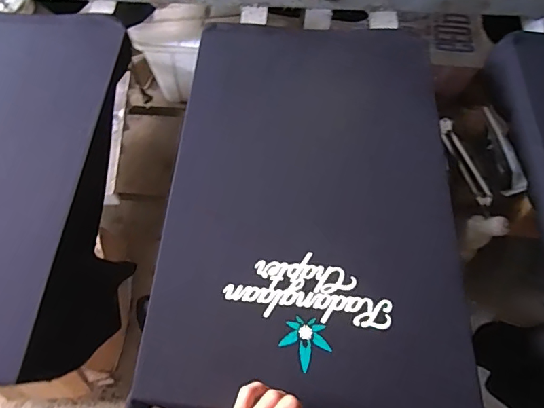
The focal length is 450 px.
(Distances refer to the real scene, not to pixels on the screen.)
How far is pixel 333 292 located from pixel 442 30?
1282 millimetres

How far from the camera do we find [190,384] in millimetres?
550

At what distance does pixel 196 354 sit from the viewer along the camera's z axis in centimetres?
56.4

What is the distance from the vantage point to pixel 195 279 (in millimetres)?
594

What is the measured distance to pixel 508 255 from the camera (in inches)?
55.09

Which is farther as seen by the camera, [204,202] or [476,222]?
[476,222]

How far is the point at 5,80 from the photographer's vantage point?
753 mm

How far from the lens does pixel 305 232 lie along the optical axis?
2.093 feet

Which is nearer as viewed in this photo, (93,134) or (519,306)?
(93,134)

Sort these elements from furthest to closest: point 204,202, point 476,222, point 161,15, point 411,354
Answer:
point 161,15, point 476,222, point 204,202, point 411,354

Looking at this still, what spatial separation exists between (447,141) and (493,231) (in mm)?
278

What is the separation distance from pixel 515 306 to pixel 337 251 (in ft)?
3.18

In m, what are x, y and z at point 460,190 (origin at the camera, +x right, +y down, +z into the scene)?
(0.545, -0.045, 1.367)

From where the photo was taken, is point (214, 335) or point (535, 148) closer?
point (214, 335)

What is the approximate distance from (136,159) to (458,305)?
136.2cm

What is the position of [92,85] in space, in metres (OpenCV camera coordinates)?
(-0.310, -0.203, 0.726)

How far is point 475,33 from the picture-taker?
1494mm

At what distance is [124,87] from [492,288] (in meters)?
1.30

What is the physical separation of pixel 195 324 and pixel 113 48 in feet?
1.69

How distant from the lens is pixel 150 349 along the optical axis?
556mm

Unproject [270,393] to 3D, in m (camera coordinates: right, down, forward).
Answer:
(-0.004, 0.200, 0.497)

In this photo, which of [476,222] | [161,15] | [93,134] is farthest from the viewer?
[161,15]

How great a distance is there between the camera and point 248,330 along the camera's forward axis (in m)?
0.58
